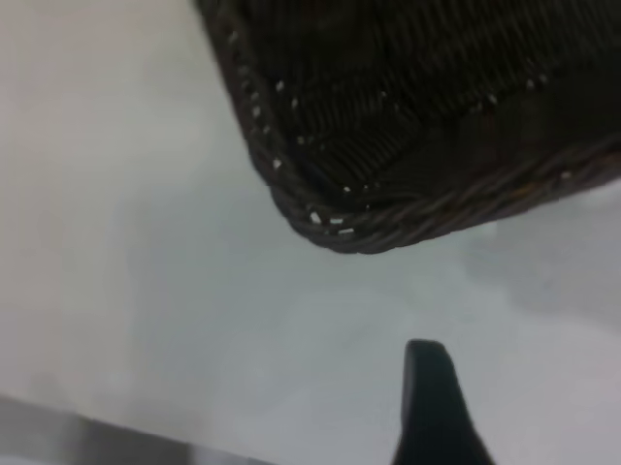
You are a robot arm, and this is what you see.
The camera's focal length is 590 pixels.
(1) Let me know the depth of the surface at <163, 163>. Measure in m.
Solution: Roughly 0.34 m
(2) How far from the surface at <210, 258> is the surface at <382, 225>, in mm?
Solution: Roughly 170 mm
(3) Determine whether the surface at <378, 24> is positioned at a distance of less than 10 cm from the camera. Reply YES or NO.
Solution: NO
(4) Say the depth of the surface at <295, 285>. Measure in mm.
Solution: Roughly 322 mm
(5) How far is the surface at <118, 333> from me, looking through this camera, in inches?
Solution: Roughly 15 in
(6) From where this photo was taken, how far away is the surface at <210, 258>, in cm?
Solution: Roughly 34 cm
